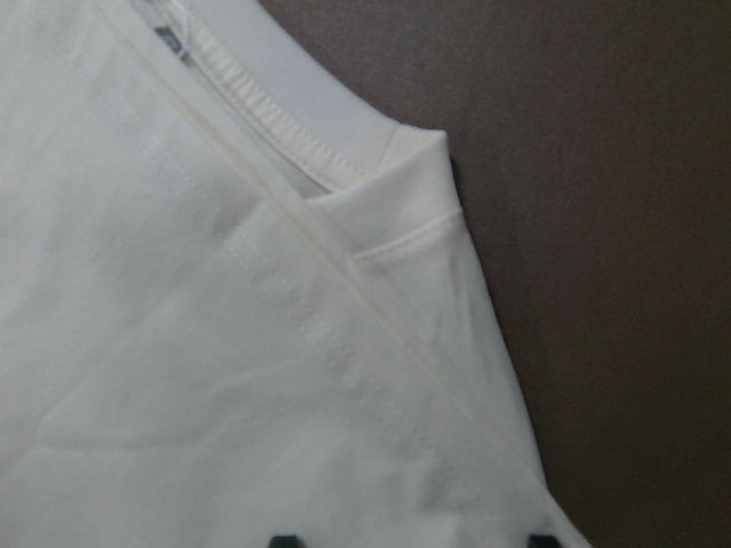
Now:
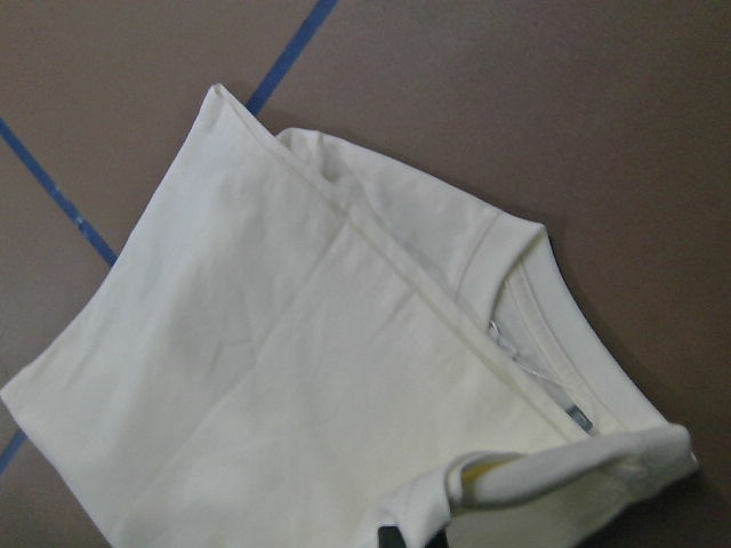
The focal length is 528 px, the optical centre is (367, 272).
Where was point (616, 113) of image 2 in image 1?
out of view
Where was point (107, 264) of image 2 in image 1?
out of view
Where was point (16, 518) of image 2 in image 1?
out of view
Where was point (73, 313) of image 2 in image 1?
out of view
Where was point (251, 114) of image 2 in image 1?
out of view
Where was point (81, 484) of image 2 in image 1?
out of view
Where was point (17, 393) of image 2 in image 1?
out of view
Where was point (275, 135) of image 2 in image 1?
out of view
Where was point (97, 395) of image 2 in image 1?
out of view
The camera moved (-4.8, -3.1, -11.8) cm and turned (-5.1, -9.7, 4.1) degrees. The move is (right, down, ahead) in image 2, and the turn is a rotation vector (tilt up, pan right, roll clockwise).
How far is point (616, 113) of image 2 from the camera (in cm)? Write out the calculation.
Match in image 1: out of view, so can't triangulate
Estimated depth ≈ 25.0 cm
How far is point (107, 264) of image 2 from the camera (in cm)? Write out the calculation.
Match in image 1: out of view, so can't triangulate
Estimated depth ≈ 37.1 cm
